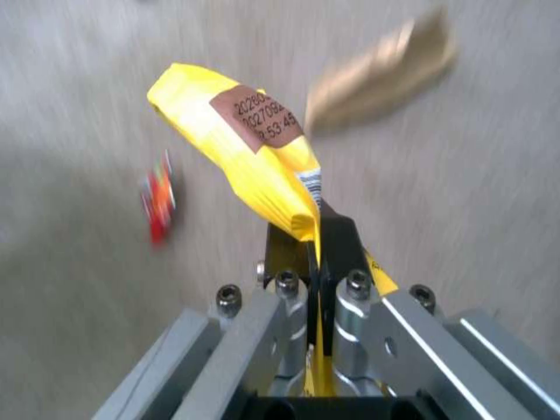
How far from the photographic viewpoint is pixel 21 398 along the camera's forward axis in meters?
0.253

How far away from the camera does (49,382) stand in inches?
10.09

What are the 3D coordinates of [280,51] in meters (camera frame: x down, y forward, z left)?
(-0.178, 0.419, 0.000)

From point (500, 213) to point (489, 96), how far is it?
13.7 centimetres

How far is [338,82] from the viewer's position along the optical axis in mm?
332

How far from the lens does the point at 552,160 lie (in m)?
0.325

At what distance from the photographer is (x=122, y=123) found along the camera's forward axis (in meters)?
0.379

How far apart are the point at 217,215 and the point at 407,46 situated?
27.9 centimetres

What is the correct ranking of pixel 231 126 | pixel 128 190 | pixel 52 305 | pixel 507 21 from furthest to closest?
pixel 507 21 → pixel 128 190 → pixel 52 305 → pixel 231 126

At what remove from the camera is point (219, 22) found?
45.0 centimetres

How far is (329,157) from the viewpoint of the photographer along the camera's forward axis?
1.107ft

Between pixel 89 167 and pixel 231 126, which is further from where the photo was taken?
pixel 89 167

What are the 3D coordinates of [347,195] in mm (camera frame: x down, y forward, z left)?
(-13, 317, -75)

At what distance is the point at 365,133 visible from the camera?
34.9 centimetres

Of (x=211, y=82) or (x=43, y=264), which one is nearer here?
(x=211, y=82)

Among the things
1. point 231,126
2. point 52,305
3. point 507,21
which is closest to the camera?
point 231,126

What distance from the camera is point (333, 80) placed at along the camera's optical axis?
0.336 metres

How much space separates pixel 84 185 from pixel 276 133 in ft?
1.058

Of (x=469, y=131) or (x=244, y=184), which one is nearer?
(x=244, y=184)

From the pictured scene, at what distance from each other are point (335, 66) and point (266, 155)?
33.0 centimetres

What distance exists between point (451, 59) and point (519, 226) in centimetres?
20.0

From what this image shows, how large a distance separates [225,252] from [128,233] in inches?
4.53

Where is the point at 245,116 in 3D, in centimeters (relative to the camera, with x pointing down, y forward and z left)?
(-3.2, 12.7, 1.6)
